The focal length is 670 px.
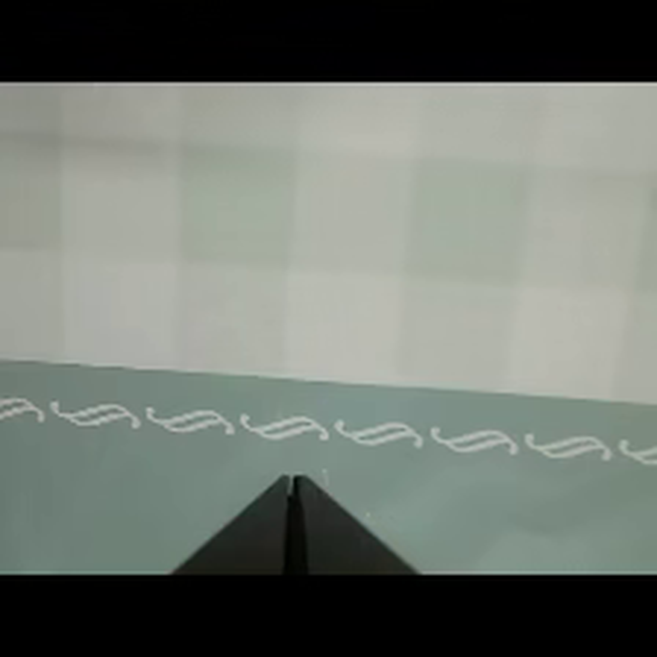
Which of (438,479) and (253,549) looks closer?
(253,549)

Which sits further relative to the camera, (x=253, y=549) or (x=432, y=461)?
(x=432, y=461)

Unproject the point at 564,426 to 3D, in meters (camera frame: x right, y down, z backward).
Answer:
(0.106, 0.023, -0.255)

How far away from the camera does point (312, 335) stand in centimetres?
24.7

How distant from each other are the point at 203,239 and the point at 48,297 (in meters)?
0.061

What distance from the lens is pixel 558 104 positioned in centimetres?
22.5

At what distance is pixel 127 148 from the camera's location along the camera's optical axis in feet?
0.757

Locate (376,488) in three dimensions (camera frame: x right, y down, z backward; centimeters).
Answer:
(3.6, 4.8, -26.2)

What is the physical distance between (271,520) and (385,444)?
4.22 inches

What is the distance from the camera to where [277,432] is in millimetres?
257

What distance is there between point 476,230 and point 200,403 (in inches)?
4.65

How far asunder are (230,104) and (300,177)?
34 mm

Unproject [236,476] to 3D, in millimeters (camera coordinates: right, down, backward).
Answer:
(-19, 43, -262)

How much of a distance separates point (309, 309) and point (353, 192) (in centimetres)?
4.4

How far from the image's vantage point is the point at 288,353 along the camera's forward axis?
24.9 centimetres

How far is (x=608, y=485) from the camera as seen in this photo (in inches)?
10.26

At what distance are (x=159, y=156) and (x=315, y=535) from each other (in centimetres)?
14.5

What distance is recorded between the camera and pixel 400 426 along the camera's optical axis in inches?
10.06

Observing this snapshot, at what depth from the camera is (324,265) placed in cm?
24.0

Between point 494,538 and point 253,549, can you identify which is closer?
point 253,549

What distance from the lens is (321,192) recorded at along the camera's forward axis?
23.4 centimetres
